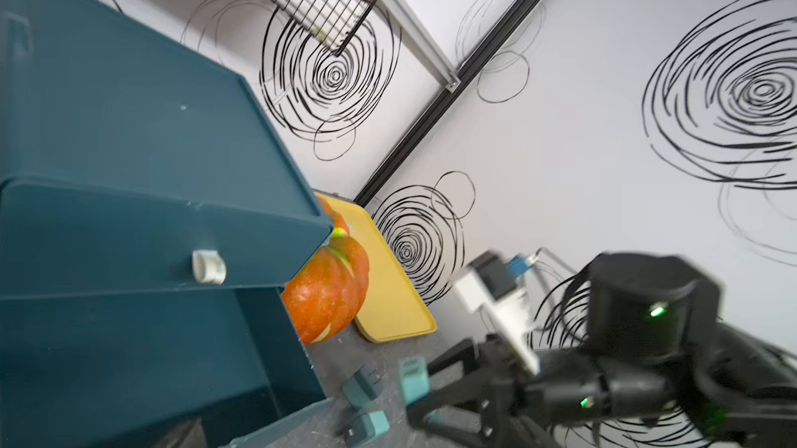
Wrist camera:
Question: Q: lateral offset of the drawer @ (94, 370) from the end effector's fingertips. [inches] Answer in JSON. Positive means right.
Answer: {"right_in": -6.9}

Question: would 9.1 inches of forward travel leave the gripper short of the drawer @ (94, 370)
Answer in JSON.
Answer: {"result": false}

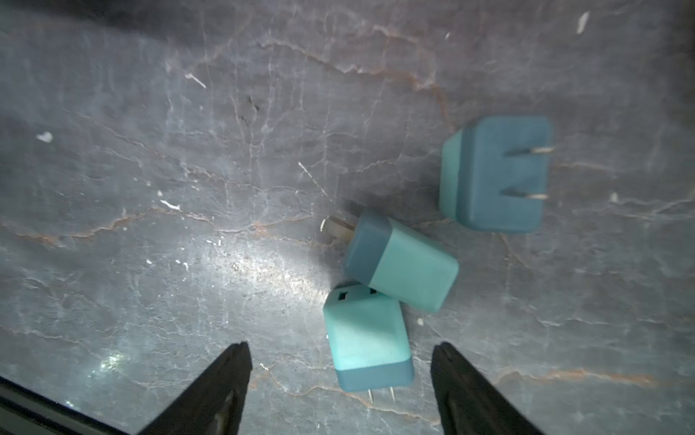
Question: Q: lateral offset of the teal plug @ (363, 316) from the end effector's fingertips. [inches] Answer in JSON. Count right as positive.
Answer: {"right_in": 0.4}

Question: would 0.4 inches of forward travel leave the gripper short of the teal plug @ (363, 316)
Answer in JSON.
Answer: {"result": true}

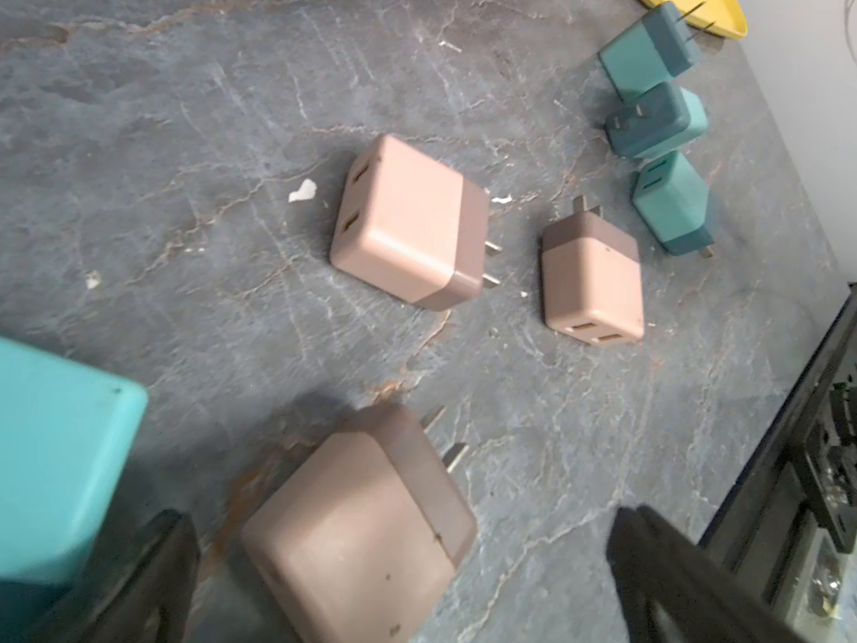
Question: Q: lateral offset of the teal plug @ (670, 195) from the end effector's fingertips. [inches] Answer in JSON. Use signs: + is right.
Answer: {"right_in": 6.0}

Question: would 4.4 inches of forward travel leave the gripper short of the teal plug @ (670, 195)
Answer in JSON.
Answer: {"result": true}

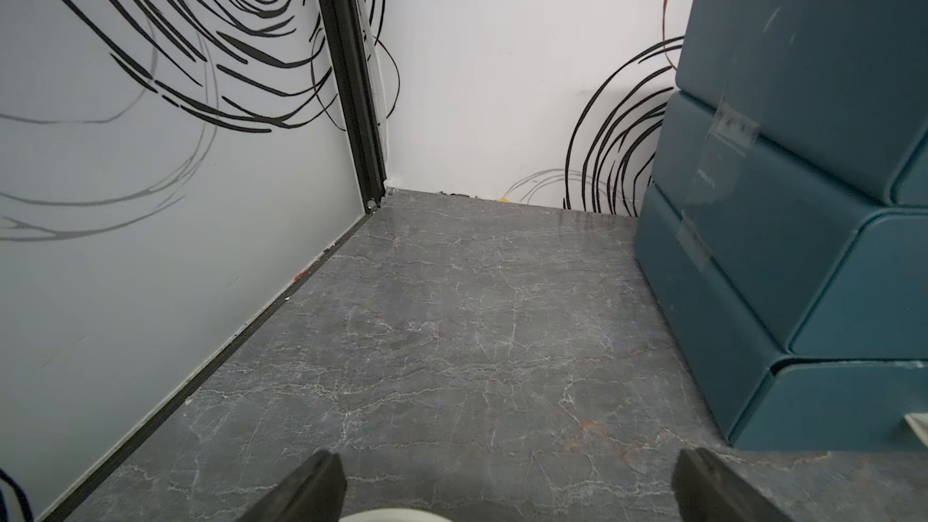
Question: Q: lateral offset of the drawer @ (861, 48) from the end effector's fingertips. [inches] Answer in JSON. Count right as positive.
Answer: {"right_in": 5.2}

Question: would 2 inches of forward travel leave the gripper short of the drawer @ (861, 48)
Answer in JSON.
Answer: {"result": true}

